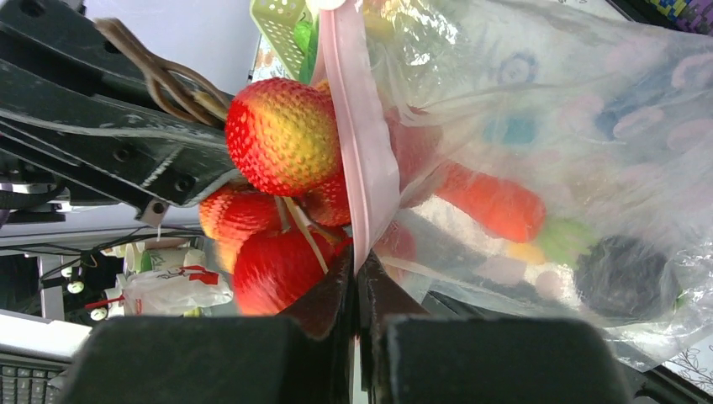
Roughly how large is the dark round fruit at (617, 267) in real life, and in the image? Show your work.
Real span ≈ 6.7 cm
Opposite edges: (603, 239), (644, 321)
Span in the image = √((644 - 603)² + (321 - 239)²) = 92 px
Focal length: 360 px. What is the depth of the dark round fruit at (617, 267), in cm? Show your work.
Depth = focal length · real span / span in the image = 360 · 6.7 / 92 = 26.2 cm
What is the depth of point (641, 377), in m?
0.303
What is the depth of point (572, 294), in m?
0.288
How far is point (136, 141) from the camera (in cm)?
17.0
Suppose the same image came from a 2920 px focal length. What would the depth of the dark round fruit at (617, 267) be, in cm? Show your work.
Depth = focal length · real span / span in the image = 2920 · 6.7 / 92 = 212.7 cm
